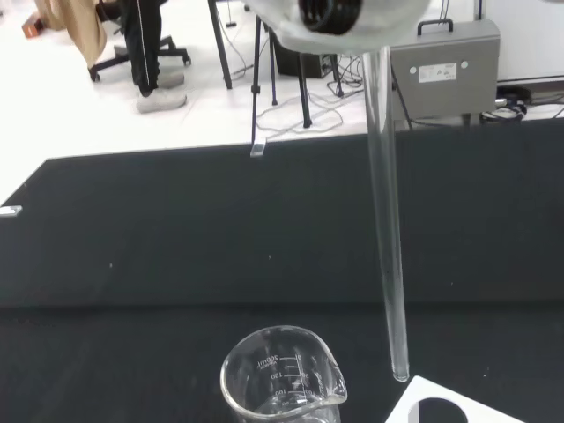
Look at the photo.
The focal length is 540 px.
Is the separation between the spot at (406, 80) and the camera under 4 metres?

yep

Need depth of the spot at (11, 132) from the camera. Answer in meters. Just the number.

3.03

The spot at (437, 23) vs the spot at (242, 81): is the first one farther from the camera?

nope

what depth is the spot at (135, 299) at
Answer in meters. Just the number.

0.54

